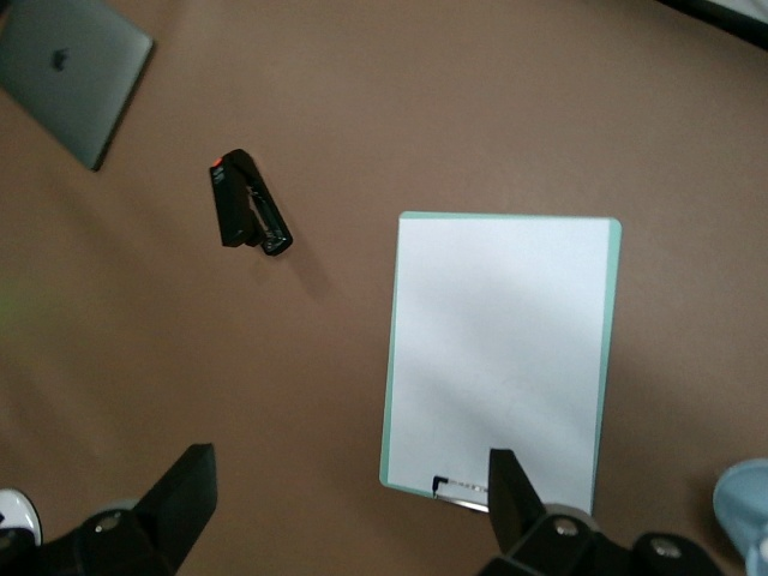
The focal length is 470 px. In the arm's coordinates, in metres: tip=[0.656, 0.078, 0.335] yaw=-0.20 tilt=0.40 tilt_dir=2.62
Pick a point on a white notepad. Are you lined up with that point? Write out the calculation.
White notepad: at (502, 306)
Spot straight below the gripper: (496, 349)
Offset right in the image ≈ 0.006 m
Offset up in the image ≈ 0.044 m
Image right, in the arm's axes = (cos(yaw), sin(yaw)) = (cos(-0.20), sin(-0.20)) = (0.980, -0.199)
Image up, in the arm's axes = (-sin(yaw), cos(yaw)) = (0.199, 0.980)
Move = offset right * image right + offset up * image up = 0.006 * (0.980, -0.199) + 0.044 * (0.199, 0.980) = (0.015, 0.042) m
Goal = tip + move = (0.656, 0.078) + (0.015, 0.042) = (0.671, 0.120) m
Distance to move = sqrt(0.015^2 + 0.042^2) = 0.045 m
Lined up (within 0.02 m)? 0.045 >= 0.02, so no
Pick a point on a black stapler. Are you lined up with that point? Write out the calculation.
Black stapler: at (235, 179)
Spot straight below the gripper: (496, 349)
Offset right in the image ≈ -0.283 m
Offset up in the image ≈ 0.191 m
Image right, in the arm's axes = (cos(yaw), sin(yaw)) = (cos(-0.20), sin(-0.20)) = (0.980, -0.199)
Image up, in the arm's axes = (-sin(yaw), cos(yaw)) = (0.199, 0.980)
Move = offset right * image right + offset up * image up = -0.283 * (0.980, -0.199) + 0.191 * (0.199, 0.980) = (-0.239, 0.243) m
Goal = tip + move = (0.656, 0.078) + (-0.239, 0.243) = (0.417, 0.321) m
Distance to move = sqrt((-0.239)^2 + 0.243^2) = 0.341 m
Lined up (within 0.02 m)? 0.341 >= 0.02, so no
